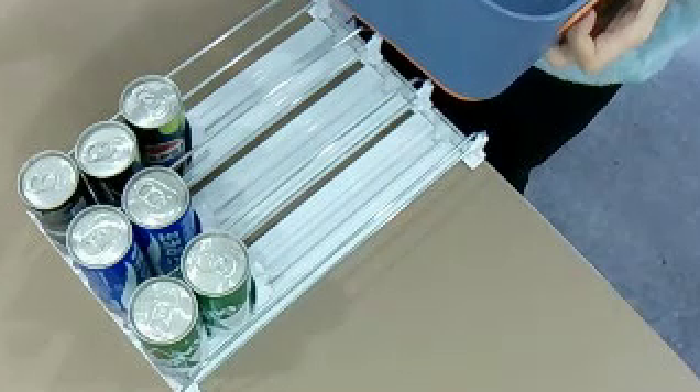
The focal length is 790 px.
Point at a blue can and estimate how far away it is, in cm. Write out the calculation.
Pixel: (157, 203)
Opposite edges: (135, 230), (190, 208)
Size in the image = √((190 - 135)² + (230 - 208)²) = 59 px
Real size ≈ 4.5 cm
Depth = focal length · real size / size in the image = 790 · 4.5 / 59 = 60.3 cm
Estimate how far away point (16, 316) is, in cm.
70.7
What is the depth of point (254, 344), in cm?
71.3
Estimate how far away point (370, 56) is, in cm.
79.8
